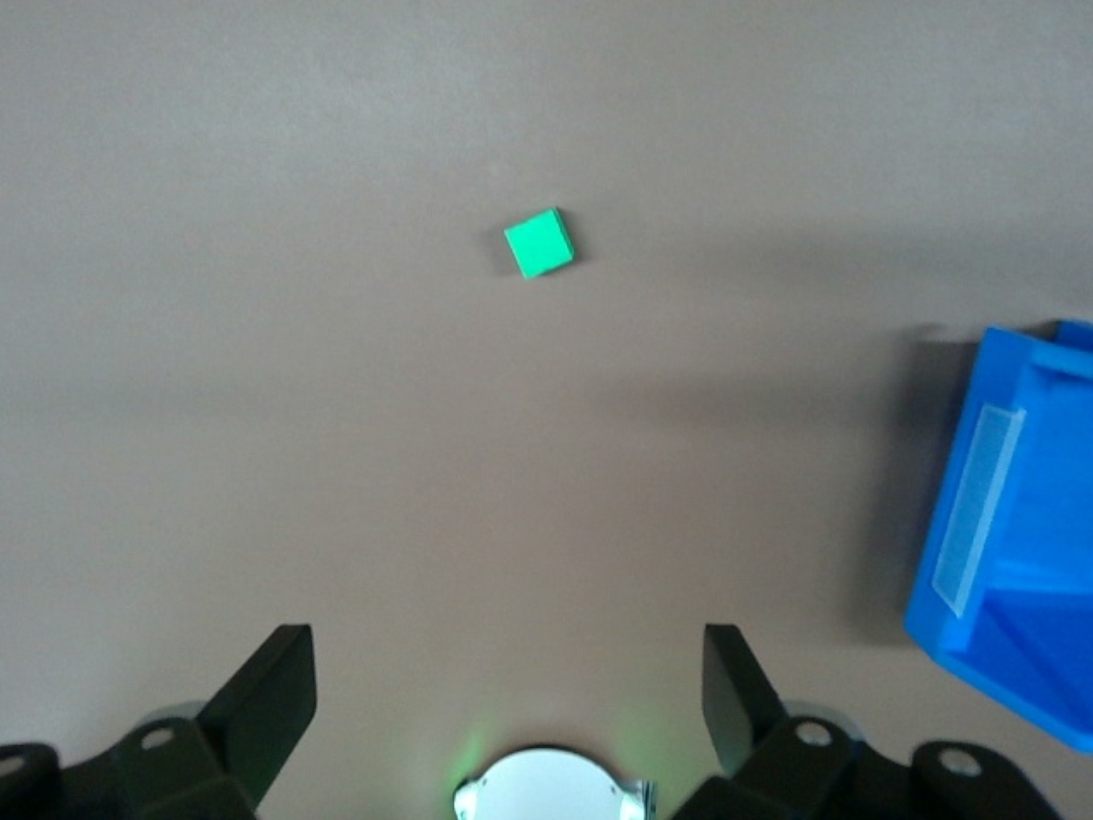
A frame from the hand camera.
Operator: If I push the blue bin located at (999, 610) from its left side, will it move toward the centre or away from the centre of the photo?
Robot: away from the centre
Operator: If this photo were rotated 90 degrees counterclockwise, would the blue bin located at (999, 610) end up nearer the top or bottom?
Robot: top
